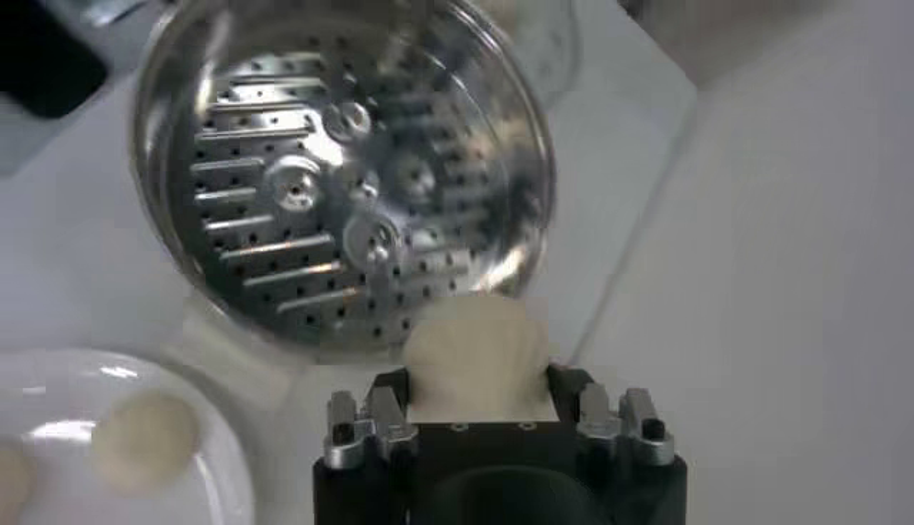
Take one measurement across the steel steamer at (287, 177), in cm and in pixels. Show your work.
Real size ≈ 29.1 cm
Edges: (134, 177), (554, 177)
Apparent size = 554 - 134 = 420 px
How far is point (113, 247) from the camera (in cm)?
44.5
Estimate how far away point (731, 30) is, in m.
0.864
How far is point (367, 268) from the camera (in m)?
0.390
